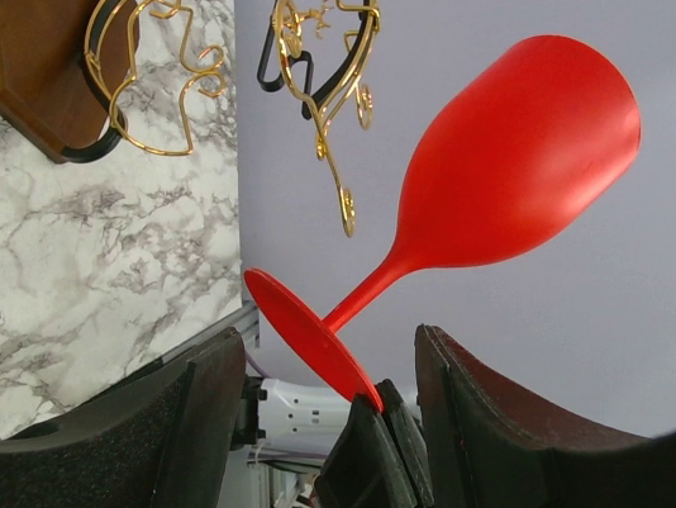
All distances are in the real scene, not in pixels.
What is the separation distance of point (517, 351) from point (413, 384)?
0.185m

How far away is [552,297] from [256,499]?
2.231 ft

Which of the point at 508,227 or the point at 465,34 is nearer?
the point at 508,227

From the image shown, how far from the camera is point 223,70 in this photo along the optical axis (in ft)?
2.548

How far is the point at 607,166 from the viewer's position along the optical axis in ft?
0.615

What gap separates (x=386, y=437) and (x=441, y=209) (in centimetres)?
8.7

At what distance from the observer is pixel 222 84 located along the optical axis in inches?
29.61

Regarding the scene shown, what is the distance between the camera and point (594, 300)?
2.498 feet

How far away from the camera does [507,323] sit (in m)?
0.802

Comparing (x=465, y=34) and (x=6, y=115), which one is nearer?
(x=6, y=115)

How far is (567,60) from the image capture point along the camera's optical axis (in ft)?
0.617

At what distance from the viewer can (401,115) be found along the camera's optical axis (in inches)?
31.41

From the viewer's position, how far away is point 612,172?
19.1 cm

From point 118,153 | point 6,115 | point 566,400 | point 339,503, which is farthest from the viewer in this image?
point 566,400

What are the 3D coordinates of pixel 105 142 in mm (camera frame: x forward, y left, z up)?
(409, 188, 90)

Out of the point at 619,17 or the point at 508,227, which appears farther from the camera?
the point at 619,17

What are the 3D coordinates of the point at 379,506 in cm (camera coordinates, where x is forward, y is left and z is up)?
(20.5, -1.7, -10.7)

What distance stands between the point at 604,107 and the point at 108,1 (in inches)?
18.54

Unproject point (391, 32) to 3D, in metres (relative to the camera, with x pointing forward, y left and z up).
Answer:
(0.784, -0.085, 0.346)

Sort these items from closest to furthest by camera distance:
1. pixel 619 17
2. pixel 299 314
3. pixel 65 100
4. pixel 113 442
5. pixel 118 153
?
1. pixel 113 442
2. pixel 299 314
3. pixel 65 100
4. pixel 118 153
5. pixel 619 17

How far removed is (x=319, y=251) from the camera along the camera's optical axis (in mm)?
864

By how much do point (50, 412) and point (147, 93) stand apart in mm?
365

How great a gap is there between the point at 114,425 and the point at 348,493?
0.168 m
